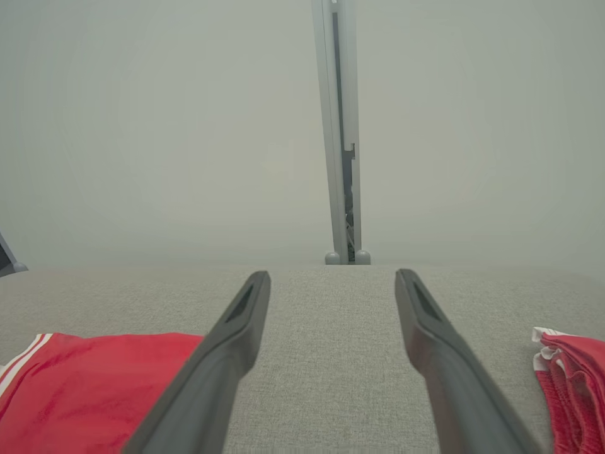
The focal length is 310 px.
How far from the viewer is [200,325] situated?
0.371 m

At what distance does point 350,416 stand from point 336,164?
561 millimetres

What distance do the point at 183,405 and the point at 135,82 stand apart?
0.828 m

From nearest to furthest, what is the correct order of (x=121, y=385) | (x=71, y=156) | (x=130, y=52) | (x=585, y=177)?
(x=121, y=385) < (x=585, y=177) < (x=130, y=52) < (x=71, y=156)

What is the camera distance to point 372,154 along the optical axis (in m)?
0.689

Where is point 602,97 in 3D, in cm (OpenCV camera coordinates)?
(57.2, -25.0, 54.7)

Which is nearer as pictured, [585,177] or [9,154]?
[585,177]

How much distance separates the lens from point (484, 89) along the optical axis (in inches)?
23.44

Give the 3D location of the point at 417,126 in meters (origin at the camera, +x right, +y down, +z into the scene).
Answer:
(0.241, -0.211, 0.648)

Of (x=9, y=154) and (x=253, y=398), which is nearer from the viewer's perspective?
(x=253, y=398)

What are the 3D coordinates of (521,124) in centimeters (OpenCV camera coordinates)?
(44.0, -20.8, 59.9)

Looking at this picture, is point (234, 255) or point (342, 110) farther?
point (234, 255)

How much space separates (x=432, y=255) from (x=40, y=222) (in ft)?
3.492

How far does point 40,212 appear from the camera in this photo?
89.7 cm

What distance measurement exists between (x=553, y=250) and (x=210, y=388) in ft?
2.811

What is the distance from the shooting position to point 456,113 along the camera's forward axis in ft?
2.040

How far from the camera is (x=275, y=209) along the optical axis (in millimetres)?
775

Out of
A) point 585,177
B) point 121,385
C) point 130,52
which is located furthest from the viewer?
point 130,52

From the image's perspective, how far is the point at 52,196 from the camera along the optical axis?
34.36 inches

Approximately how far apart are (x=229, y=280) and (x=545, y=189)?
2.216 feet

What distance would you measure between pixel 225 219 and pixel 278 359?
1.807 ft

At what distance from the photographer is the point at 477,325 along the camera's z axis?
320 mm

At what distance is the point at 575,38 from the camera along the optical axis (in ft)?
1.734
